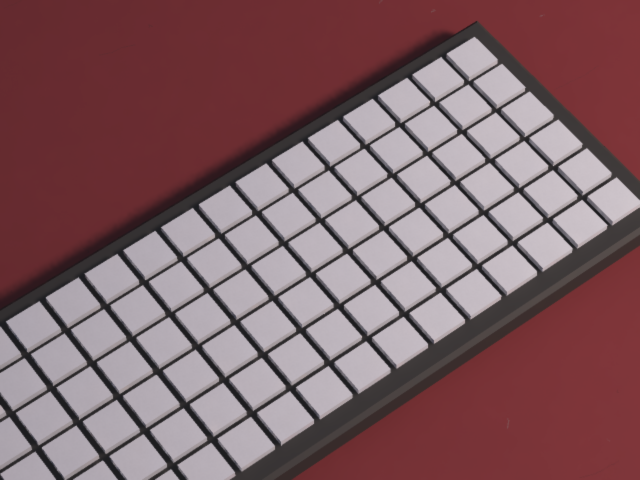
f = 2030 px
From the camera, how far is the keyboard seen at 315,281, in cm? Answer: roughly 83.4 centimeters
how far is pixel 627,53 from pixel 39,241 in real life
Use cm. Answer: roughly 27.6 centimeters
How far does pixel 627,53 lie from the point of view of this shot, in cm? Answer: roughly 91.5 centimeters
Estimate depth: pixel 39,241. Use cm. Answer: roughly 86.3 centimeters
